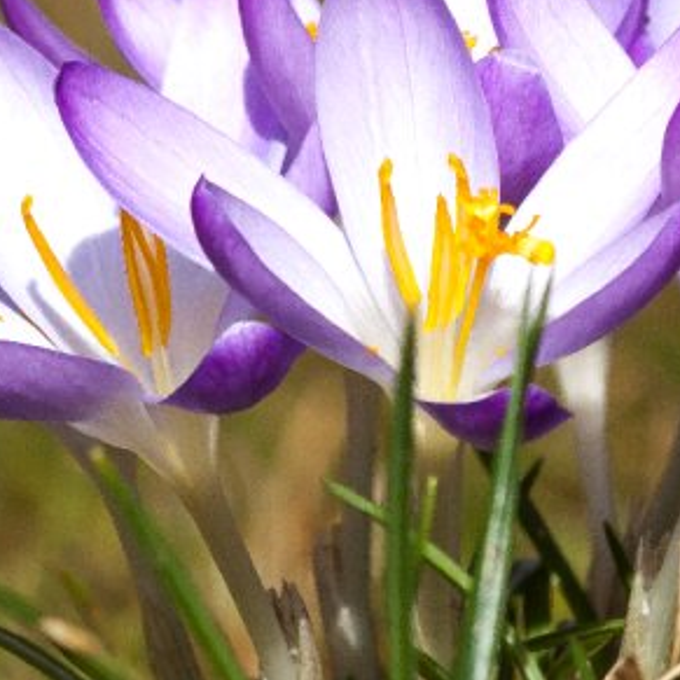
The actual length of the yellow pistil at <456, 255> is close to 2.1 cm.
